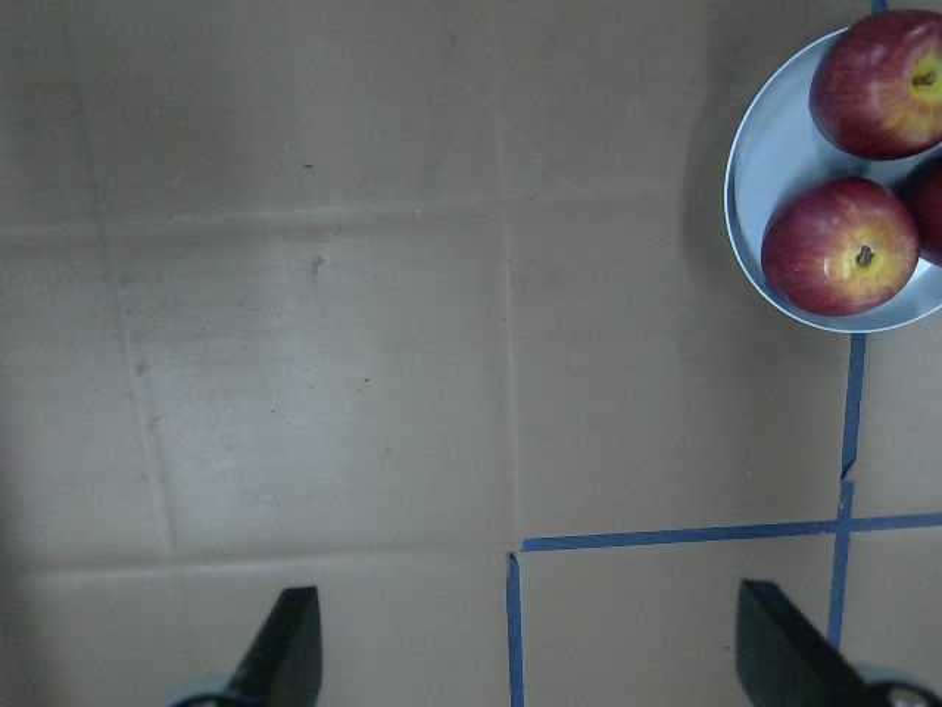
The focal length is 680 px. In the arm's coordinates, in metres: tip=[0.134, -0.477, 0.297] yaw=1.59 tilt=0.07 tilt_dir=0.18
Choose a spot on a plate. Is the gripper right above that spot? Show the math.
Plate: at (780, 155)
Where the gripper would land: (490, 366)
Offset right in the image ≈ 0.181 m
Offset up in the image ≈ 0.130 m
Image right, in the arm's axes = (cos(yaw), sin(yaw)) = (cos(1.59), sin(1.59)) = (-0.019, 1.000)
Image up, in the arm's axes = (-sin(yaw), cos(yaw)) = (-1.000, -0.019)
Move = offset right × image right + offset up × image up = 0.181 × (-0.019, 1.000) + 0.130 × (-1.000, -0.019) = (-0.133, 0.179) m
Goal = tip + move = (0.134, -0.477) + (-0.133, 0.179) = (0.001, -0.298) m
Length of the move = √((-0.133)² + 0.179²) = 0.223 m
Lined up (within 0.02 m)? 0.223 ≥ 0.02, so no
